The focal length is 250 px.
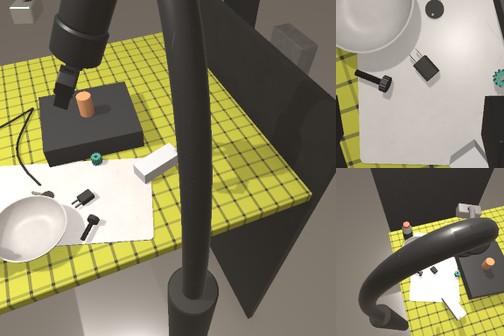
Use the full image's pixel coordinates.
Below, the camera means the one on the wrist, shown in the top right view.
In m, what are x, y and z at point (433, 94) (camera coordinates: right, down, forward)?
(0.021, 0.016, 0.377)

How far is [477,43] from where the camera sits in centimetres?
35.7

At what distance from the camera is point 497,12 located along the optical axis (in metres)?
0.34

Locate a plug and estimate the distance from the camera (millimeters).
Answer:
(425, 66), 358 millimeters

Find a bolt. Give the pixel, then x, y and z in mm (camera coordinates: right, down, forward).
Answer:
(376, 80), at (-63, -6, 375)

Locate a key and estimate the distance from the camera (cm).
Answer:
(436, 4), 35.9 cm

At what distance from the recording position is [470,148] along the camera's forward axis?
34.6 centimetres

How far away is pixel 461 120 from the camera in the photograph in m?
0.37

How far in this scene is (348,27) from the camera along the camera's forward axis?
0.38m

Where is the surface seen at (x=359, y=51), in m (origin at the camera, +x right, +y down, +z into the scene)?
(-0.082, -0.045, 0.352)

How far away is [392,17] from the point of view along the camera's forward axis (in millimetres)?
373

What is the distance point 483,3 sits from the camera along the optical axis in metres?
0.35

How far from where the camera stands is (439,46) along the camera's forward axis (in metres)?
0.37
